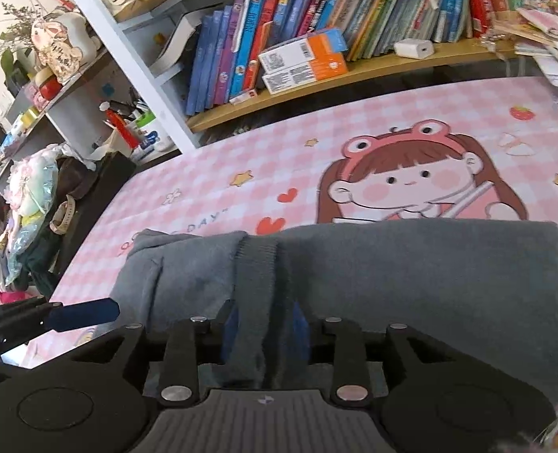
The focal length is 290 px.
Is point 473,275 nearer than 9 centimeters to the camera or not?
no

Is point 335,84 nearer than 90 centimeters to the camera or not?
yes

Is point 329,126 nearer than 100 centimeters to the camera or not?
yes

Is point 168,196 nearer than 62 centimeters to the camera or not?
yes

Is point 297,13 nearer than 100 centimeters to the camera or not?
yes

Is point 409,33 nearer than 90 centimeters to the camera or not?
yes

